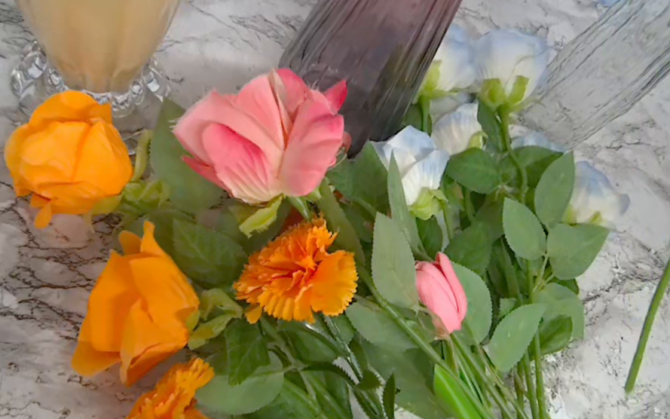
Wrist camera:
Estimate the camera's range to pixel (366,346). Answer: 28 centimeters
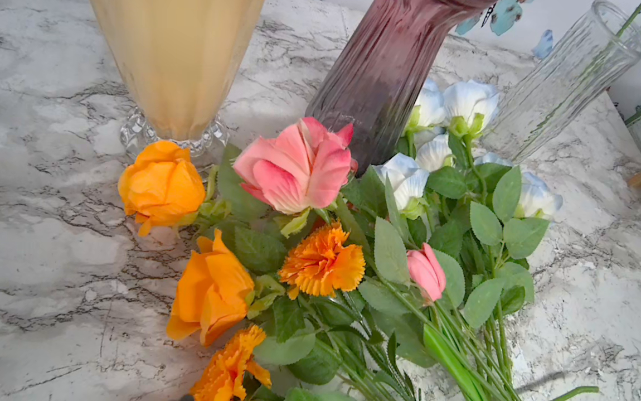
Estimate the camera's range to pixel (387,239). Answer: 26 centimeters
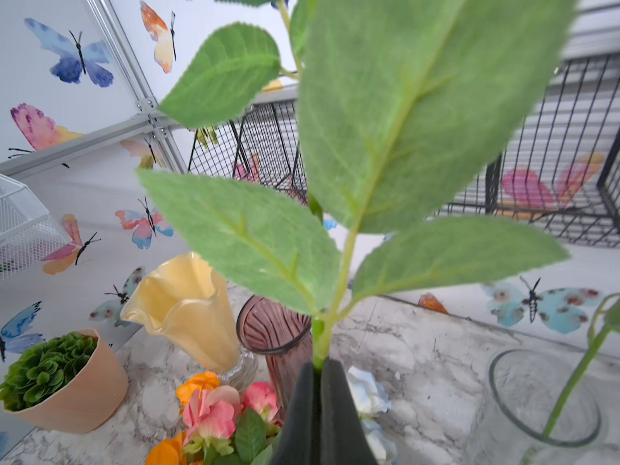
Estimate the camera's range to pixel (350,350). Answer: 49 centimeters
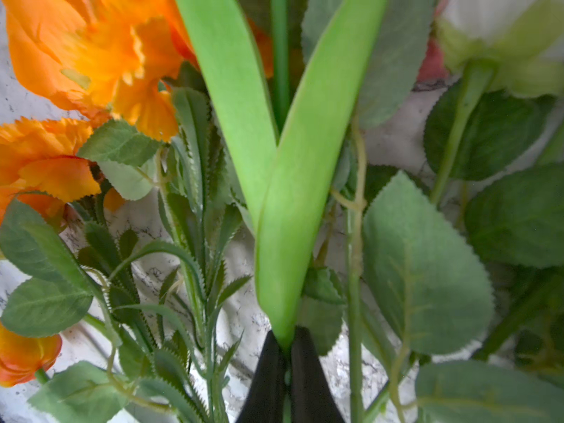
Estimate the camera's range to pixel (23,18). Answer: 11 centimeters
